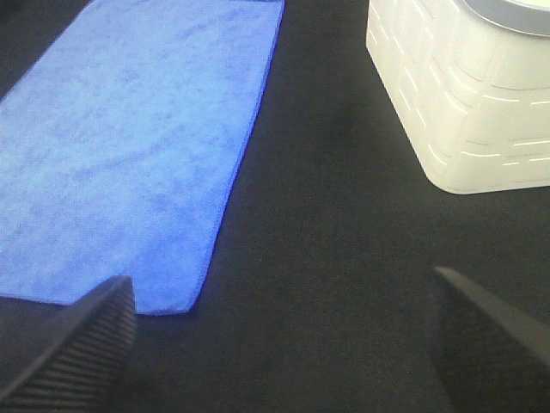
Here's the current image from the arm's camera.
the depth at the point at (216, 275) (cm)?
About 38.1 cm
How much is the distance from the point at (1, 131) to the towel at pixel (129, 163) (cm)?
About 16.5 cm
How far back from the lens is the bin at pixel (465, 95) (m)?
About 0.350 m
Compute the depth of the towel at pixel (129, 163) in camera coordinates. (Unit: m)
About 0.466 m
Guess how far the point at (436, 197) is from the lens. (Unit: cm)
About 43.5 cm
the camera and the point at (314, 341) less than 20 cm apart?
No
